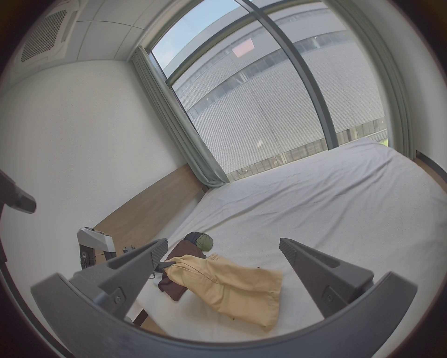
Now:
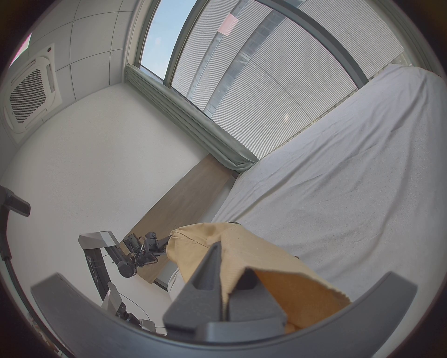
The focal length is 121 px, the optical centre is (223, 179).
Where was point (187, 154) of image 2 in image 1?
[167, 159]
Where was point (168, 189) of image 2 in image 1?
[141, 189]
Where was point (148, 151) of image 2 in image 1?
[131, 144]
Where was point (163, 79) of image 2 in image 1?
[166, 76]
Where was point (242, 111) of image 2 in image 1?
[227, 136]
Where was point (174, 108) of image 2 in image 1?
[167, 110]
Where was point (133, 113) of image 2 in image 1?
[125, 98]
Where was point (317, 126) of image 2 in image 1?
[285, 170]
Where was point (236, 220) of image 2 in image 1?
[205, 232]
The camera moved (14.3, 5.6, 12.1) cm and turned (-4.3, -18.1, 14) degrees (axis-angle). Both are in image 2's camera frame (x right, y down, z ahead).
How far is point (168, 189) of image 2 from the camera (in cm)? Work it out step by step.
Match in image 1: (141, 189)
Lens distortion: too large to triangulate
Depth ≈ 112.0 cm
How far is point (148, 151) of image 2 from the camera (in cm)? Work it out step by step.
Match in image 1: (131, 144)
Lens distortion: too large to triangulate
Depth ≈ 118.2 cm
